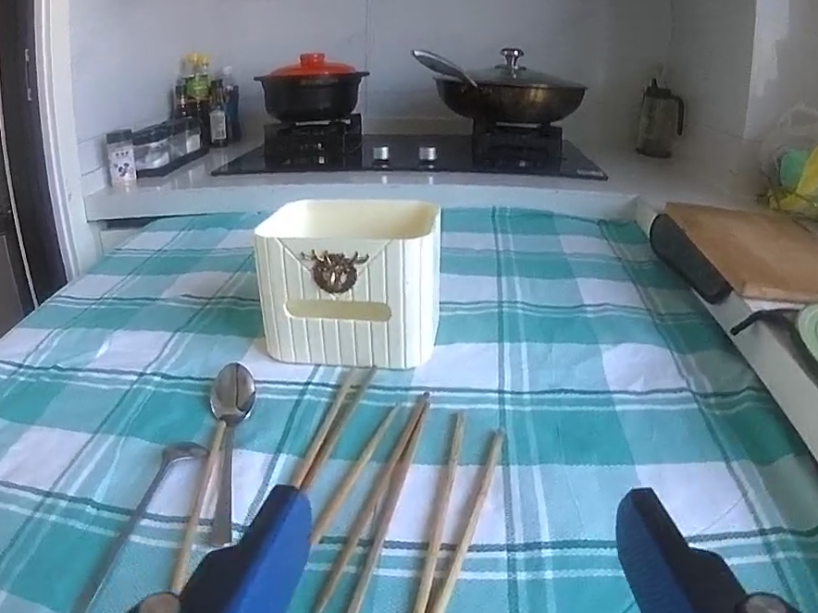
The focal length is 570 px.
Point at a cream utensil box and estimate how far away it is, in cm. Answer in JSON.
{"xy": [349, 283], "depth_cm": 48.0}
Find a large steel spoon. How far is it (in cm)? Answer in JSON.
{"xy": [229, 416], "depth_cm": 43.7}
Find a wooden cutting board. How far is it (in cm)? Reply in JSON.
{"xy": [766, 256], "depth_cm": 60.8}
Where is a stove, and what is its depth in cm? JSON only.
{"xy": [405, 154], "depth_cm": 108.3}
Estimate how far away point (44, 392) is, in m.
0.45
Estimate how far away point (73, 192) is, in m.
0.87
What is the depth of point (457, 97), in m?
1.06
